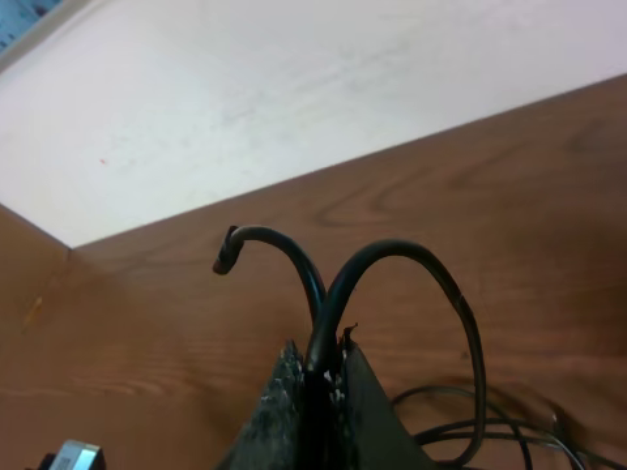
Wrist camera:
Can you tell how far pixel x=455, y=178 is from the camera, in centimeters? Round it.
53
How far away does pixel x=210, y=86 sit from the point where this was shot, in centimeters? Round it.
59
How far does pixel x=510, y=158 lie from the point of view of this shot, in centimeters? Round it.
50
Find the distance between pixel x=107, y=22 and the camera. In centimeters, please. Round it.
54
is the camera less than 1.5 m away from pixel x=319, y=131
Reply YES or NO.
YES
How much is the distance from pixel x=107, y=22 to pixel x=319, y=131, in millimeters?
311
